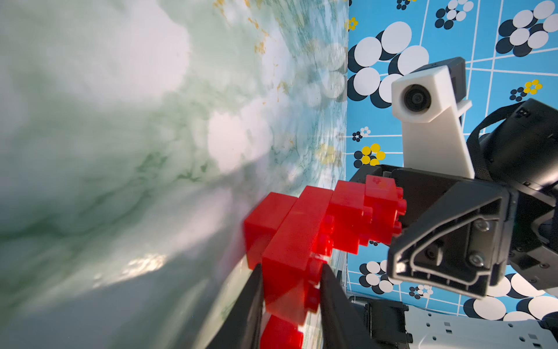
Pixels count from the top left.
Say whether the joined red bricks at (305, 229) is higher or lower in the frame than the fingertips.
higher
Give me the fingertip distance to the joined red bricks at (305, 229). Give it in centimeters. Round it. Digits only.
2
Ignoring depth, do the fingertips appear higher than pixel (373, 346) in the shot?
yes
